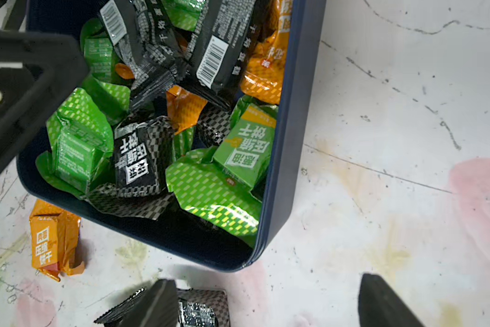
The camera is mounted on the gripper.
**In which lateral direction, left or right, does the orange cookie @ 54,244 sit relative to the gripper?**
Should be left.

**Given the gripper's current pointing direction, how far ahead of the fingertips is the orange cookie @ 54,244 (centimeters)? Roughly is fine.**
That'd be 13 cm.

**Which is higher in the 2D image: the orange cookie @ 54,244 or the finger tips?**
The orange cookie @ 54,244 is higher in the 2D image.

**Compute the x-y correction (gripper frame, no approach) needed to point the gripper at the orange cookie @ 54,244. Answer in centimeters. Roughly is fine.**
Go 18 cm left and 12 cm down.

